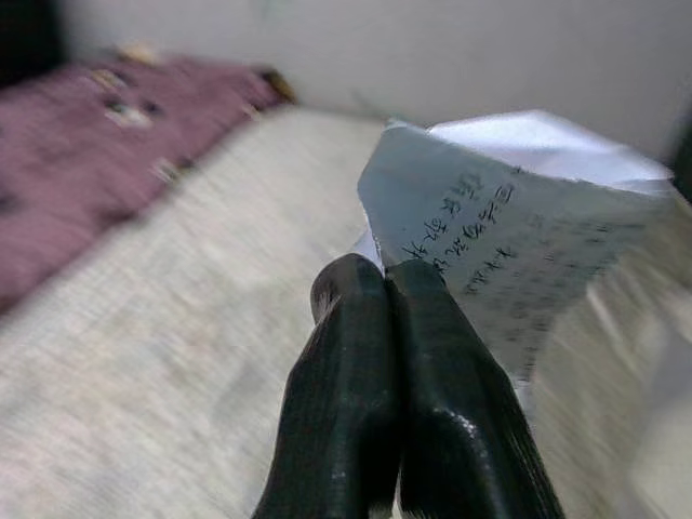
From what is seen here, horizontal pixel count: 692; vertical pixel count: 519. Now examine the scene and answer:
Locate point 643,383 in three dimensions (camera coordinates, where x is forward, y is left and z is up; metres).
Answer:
(0.483, -0.329, -0.141)

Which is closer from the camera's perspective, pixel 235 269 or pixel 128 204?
pixel 235 269

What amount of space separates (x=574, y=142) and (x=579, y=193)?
0.022 metres

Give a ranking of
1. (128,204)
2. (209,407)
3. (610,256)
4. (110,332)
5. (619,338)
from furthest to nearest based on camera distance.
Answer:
(128,204) > (619,338) > (110,332) > (209,407) > (610,256)

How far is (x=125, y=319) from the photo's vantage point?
560mm

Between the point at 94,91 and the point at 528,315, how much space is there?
1.257 metres

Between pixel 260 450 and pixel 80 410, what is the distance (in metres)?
0.193

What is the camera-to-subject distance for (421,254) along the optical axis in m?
0.117

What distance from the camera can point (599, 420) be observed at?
49.9 cm

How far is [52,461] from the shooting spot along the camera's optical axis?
0.411m

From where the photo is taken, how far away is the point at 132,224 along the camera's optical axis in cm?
73.0

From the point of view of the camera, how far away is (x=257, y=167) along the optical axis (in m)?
0.925

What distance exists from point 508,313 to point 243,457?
37.7 centimetres

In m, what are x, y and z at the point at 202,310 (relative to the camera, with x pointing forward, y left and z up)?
(0.583, 0.188, -0.074)

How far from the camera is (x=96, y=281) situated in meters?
0.611

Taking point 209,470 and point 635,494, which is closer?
point 635,494

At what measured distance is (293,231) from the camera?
2.460ft

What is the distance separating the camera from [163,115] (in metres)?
1.046

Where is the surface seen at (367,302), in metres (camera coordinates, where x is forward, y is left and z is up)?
(0.075, -0.004, -0.008)

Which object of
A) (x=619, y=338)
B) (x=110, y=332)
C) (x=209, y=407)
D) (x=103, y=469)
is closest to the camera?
(x=103, y=469)

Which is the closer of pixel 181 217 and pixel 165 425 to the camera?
pixel 165 425

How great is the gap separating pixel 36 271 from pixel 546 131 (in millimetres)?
667

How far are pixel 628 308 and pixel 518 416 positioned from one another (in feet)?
2.388
